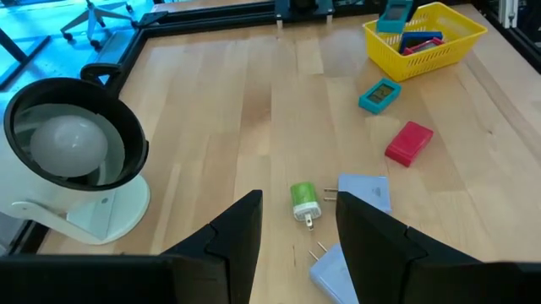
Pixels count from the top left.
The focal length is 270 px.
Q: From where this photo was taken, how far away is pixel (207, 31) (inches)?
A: About 24.3 in
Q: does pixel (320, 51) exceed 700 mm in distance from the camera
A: No
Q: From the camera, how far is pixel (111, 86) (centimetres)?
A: About 50.6 cm
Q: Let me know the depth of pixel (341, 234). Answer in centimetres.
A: About 9.7 cm
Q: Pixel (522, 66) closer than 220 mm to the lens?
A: No
